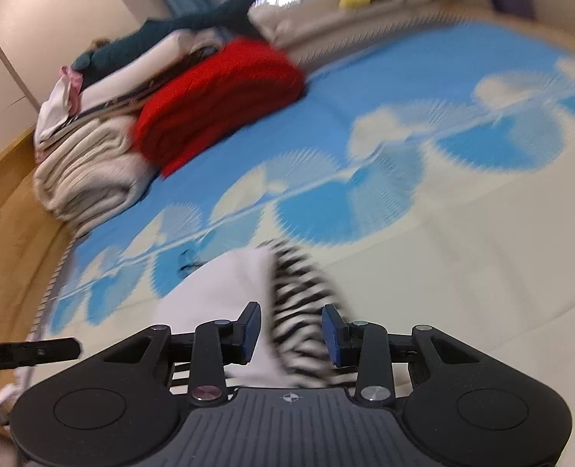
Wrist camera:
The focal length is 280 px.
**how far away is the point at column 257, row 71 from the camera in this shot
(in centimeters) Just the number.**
71.5

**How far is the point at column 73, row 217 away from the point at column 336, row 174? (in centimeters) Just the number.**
110.3

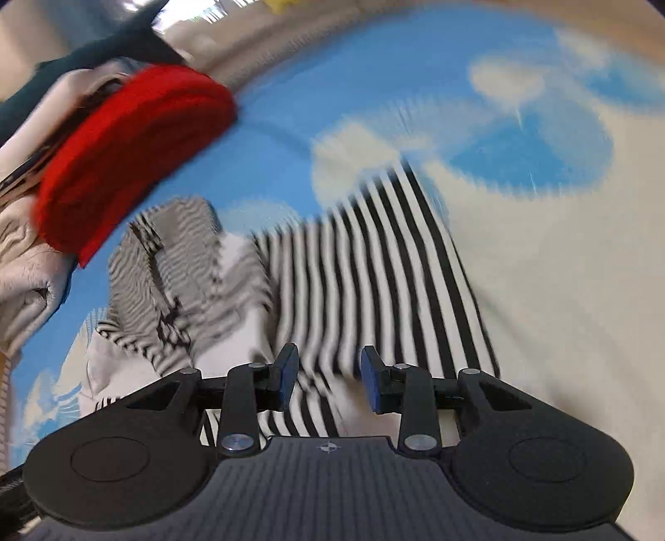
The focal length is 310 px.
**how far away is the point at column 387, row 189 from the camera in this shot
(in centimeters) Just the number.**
32.0

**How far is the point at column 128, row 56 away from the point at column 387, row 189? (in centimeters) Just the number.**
78.5

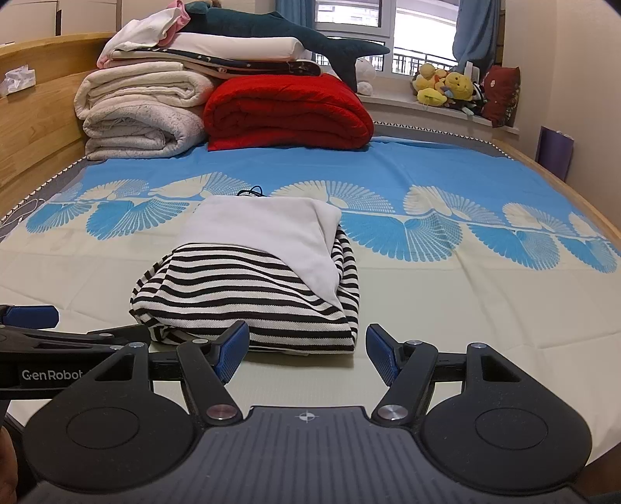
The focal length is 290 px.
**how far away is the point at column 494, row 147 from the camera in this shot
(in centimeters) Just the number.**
123.3

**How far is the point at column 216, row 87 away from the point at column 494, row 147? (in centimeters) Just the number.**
137.3

